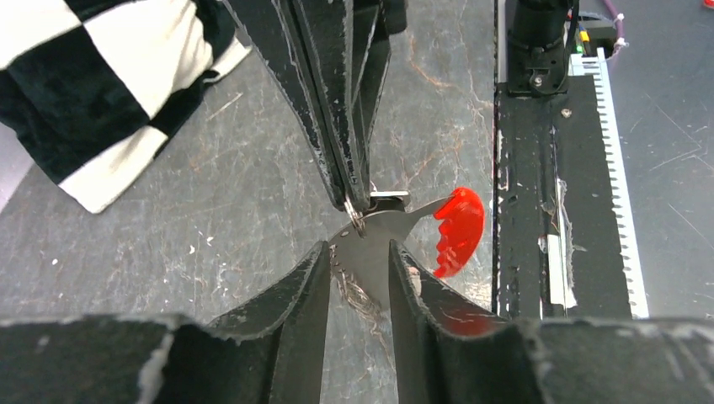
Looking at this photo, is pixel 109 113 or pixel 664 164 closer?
pixel 664 164

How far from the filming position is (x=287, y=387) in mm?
65

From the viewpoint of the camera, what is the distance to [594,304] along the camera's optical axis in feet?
1.079

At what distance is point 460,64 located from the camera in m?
0.499

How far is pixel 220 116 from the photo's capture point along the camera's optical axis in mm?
543

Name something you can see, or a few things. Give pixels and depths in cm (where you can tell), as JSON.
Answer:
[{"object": "black base rail", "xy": [530, 210], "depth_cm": 38.4}, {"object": "black-and-white checkered cloth", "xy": [101, 84], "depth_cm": 47.2}, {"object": "keyring", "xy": [357, 217]}, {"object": "red tag", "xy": [459, 229], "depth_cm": 18.4}]

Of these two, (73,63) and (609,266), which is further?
(73,63)

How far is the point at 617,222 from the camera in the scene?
0.359 meters

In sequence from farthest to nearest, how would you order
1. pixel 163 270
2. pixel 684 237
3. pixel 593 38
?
pixel 593 38, pixel 163 270, pixel 684 237

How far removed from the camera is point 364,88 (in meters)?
0.158

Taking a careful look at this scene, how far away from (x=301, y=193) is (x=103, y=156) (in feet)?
0.951

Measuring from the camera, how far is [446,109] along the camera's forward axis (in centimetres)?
46.7

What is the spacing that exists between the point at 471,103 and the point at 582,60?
0.153 meters

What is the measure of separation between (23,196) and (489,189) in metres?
0.672

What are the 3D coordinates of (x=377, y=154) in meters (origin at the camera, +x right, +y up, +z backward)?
(0.018, 0.061, -0.456)

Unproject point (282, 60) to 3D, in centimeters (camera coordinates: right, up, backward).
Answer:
(-2.6, 4.6, -11.5)

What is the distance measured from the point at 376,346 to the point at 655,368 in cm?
34.6

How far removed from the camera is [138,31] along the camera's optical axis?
481mm
